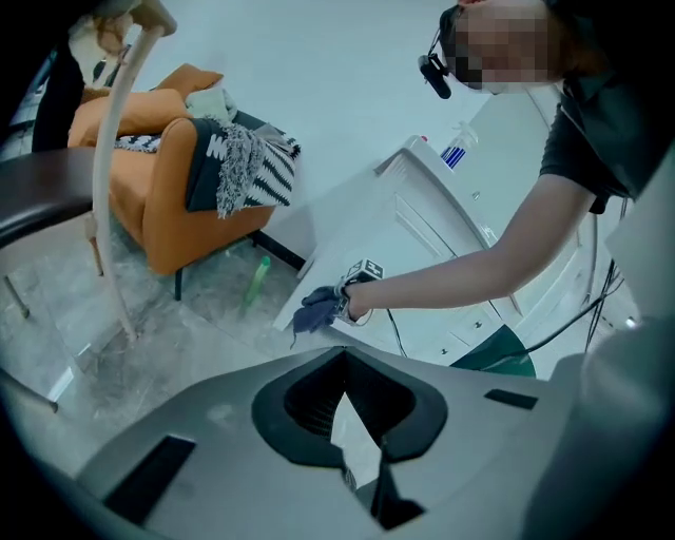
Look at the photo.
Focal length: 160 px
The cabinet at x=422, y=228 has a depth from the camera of 0.420 m.
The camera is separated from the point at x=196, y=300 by 0.465 m.
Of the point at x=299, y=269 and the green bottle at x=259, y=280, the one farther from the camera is the point at x=299, y=269.
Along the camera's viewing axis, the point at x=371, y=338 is 0.640 m out.
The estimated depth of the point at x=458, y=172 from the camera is 0.842 m.
